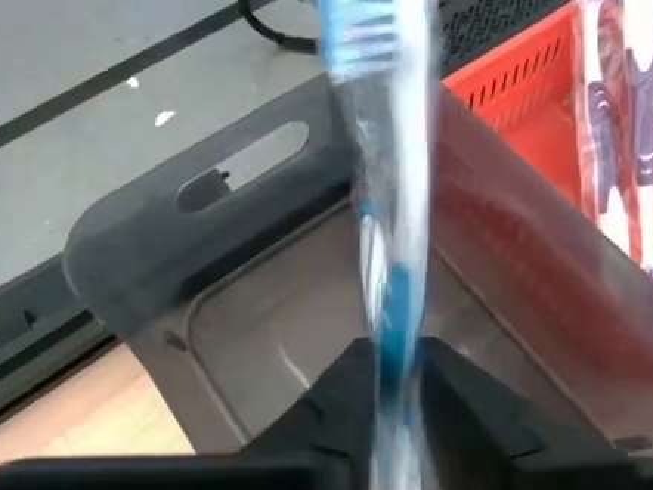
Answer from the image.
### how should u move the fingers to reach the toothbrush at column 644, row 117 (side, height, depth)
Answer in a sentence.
I'd say 11.4 centimeters to the right, 4.8 centimeters up and 11.3 centimeters forward.

